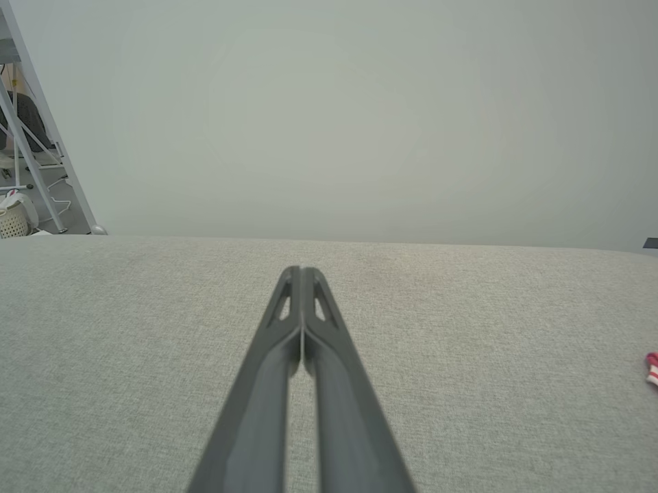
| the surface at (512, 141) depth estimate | 502 mm |
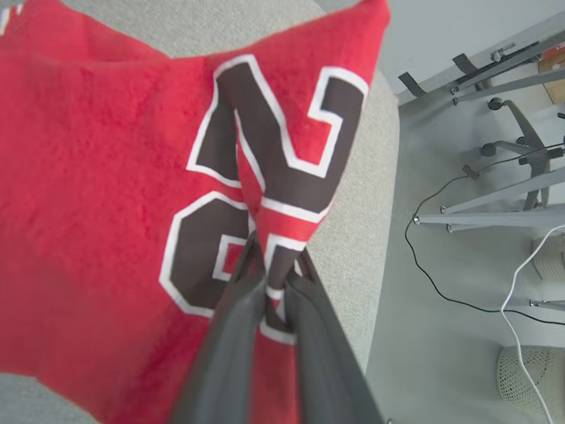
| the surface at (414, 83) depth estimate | 573 mm |
